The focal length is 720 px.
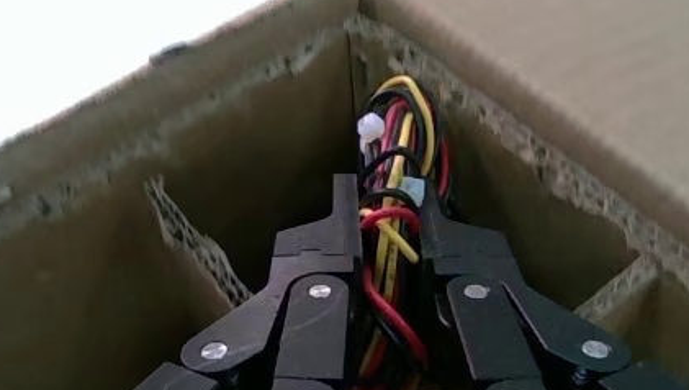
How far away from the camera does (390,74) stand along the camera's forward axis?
20.1cm

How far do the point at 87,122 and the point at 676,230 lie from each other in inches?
5.40

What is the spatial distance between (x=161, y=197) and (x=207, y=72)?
1.34 inches

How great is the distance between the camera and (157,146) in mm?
181

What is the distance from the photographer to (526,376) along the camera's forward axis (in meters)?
0.095

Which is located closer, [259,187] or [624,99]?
[624,99]

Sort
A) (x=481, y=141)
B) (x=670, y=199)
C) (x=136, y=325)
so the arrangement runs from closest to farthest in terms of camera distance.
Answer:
(x=670, y=199), (x=481, y=141), (x=136, y=325)

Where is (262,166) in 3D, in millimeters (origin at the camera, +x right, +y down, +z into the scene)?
(-24, -8, 209)

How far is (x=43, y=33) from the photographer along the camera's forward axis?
0.612 meters

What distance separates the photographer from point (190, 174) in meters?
0.193

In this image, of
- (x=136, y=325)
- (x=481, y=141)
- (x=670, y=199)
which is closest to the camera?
(x=670, y=199)

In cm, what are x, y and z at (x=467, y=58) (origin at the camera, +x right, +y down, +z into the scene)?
(3.2, -3.6, 18.6)

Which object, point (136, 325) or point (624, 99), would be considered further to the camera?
point (136, 325)

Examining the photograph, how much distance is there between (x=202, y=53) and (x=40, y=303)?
3.07 inches

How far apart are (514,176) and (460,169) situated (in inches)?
0.76

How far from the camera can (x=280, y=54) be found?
19.4 cm

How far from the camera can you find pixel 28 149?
166 mm

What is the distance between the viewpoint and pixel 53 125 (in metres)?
0.168

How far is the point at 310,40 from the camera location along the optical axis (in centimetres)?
19.8

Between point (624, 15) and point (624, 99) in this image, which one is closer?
point (624, 99)

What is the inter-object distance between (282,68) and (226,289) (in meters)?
0.066

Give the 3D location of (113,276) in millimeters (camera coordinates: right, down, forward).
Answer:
(-64, 22, 197)

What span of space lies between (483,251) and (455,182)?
0.069m
